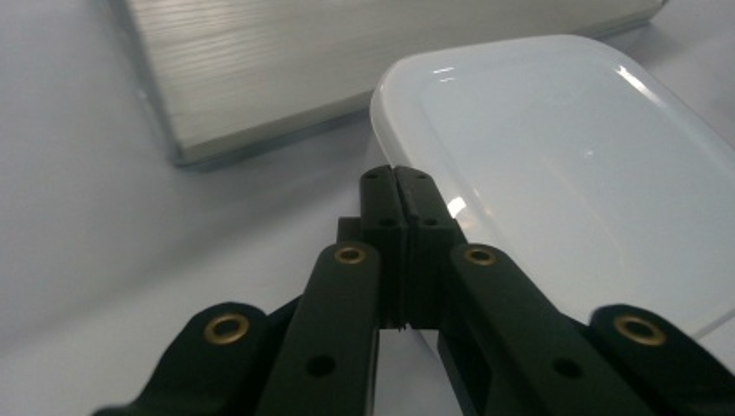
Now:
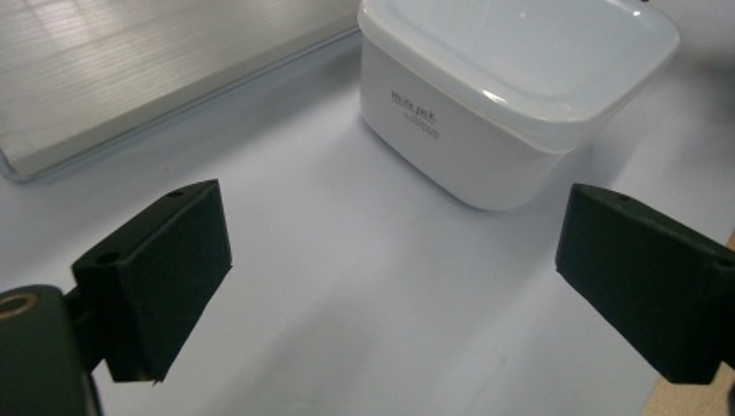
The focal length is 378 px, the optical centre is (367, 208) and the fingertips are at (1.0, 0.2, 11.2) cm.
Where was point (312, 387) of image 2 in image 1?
out of view
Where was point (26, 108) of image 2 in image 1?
[197, 88]
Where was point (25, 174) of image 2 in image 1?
[189, 159]
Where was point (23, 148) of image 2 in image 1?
[195, 132]
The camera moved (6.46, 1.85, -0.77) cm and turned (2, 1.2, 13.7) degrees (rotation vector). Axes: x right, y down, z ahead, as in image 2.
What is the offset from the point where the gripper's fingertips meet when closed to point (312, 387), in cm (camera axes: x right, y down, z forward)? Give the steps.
In image 1: out of view, so can't triangulate
Estimated depth ≈ 13.0 cm
Right of the camera = (x − centre x) × depth / focal length = (312 − 367) × 13.0 / 378 = -1.9 cm
Down from the camera = (y − centre y) × depth / focal length = (387 − 208) × 13.0 / 378 = 6.2 cm
Offset = (right, down, depth) − fingertips = (-1.9, 6.2, 13.0) − (1.0, 0.2, 11.2) = (-2.9, 6.0, 1.8) cm
Between the fingers? no
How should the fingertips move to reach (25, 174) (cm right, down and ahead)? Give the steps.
In image 1: (189, 159)
Lens distortion: small
Corrected for the turn = (189, 159) rotated by (-2, -1.2, -13.7) degrees = (175, 217)
Shift in x = 175 − 25 = 150 px
Pixels from centre = 175 − 367 = -192 px
Depth = (focal length × move right − pixels from centre × move ahead) / shift = (378 × 6.46 − (-192) × (-0.77)) / 150 = (2441.88 − 147.84) / 150 = 2294.04 / 150 = 15.3 cm
Right of the camera ≈ -14.0 cm
Down from the camera ≈ -1.4 cm
Offset = (right, down, depth) − fingertips = (-14.0, -1.4, 15.3) − (1.0, 0.2, 11.2) = (-15.0, -1.6, 4.1) cm
Between the fingers? no
